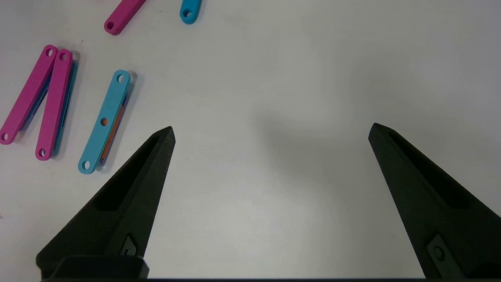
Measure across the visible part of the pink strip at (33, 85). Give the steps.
Actual span: about 12.9 cm
Edges: (2, 144), (55, 46)
Span in the image = sqrt((55 - 2)^2 + (144 - 46)^2) = 111 px
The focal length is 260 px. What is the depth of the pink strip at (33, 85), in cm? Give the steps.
Depth = focal length * actual span / span in the image = 260 * 12.9 / 111 = 30.2 cm
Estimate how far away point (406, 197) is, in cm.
9.2
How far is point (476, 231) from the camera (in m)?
0.07
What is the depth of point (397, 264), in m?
0.22
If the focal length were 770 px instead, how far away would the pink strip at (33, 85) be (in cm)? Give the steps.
Depth = focal length * actual span / span in the image = 770 * 12.9 / 111 = 89.5 cm
